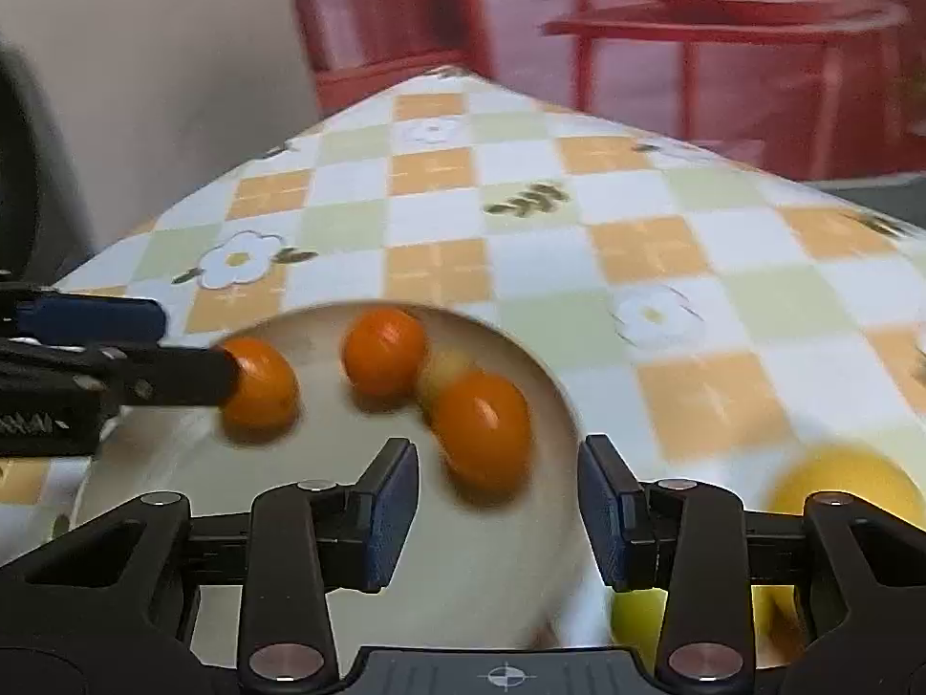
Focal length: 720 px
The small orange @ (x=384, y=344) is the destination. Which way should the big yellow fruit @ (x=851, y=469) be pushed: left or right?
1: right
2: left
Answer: 2
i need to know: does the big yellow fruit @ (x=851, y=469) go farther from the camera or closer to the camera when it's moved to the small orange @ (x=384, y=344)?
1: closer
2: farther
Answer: 2
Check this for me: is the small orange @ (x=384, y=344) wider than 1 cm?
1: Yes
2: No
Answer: 1
